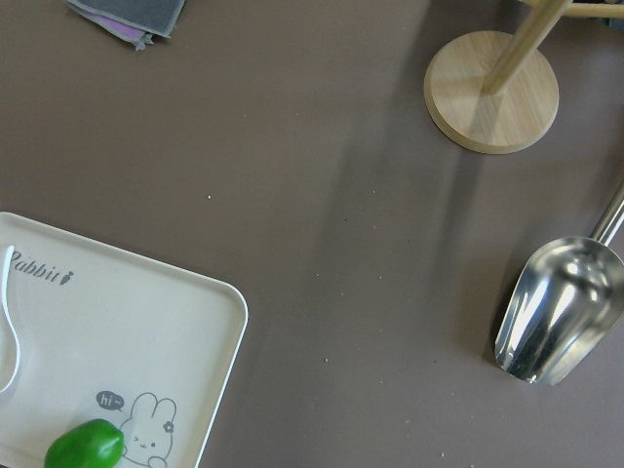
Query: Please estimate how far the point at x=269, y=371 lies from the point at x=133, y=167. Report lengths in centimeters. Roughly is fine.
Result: 27cm
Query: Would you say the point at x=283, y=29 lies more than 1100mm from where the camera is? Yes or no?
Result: no
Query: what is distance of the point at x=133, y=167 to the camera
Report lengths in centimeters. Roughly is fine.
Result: 50cm
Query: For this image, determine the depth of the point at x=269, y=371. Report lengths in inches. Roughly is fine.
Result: 17in
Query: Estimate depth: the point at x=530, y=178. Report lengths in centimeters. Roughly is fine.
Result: 49cm
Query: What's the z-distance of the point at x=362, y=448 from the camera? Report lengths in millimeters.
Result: 426mm
